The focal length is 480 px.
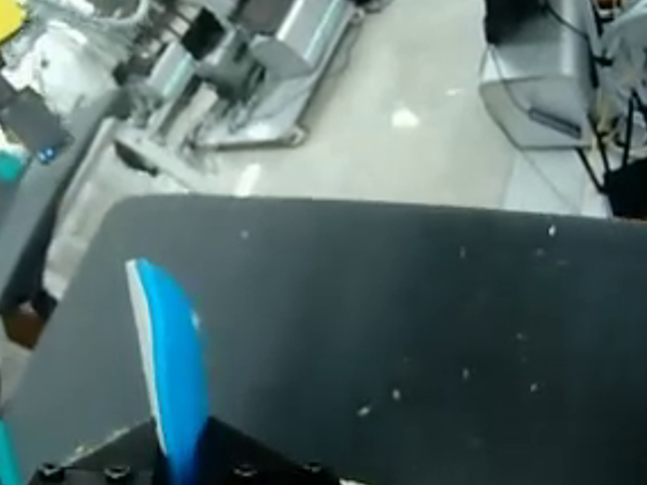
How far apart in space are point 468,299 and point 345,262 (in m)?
0.087

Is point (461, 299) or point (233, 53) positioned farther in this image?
point (233, 53)

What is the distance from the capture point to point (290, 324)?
283 mm

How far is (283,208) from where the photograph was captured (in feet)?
1.146

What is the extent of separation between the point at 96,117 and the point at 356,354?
1.157m

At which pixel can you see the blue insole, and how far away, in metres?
(174,399), 0.097 metres

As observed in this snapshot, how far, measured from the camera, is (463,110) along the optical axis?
4.393ft

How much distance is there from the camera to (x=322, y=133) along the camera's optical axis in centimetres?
176.4

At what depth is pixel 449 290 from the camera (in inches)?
8.83

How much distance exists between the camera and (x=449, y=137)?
52.12 inches

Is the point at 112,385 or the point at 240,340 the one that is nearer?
the point at 240,340

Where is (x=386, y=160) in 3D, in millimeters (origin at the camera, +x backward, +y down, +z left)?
(-1461, -246, -199)

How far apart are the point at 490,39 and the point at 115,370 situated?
897mm

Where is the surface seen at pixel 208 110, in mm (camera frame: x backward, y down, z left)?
(-2434, -703, 584)

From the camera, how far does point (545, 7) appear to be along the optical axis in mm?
829

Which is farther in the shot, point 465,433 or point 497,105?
point 497,105

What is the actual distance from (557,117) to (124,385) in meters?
0.889

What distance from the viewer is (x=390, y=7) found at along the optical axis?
188.5 centimetres
